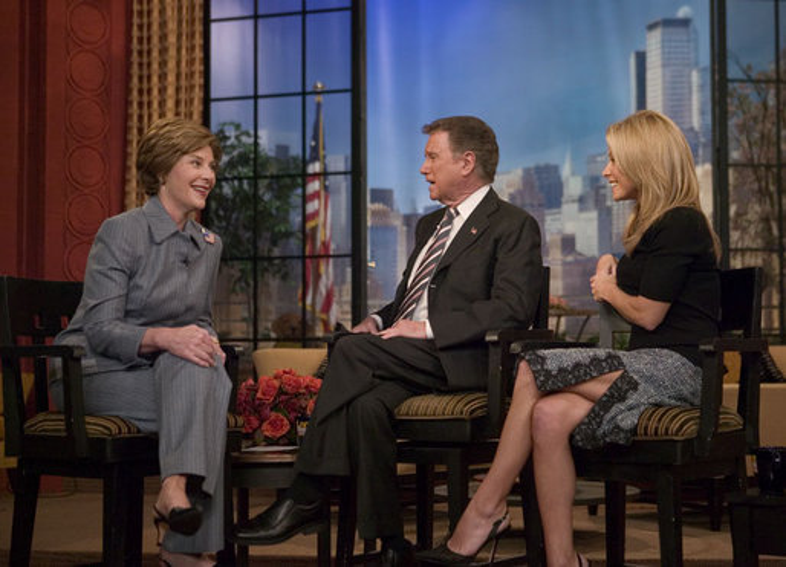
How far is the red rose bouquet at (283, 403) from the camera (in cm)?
347.1
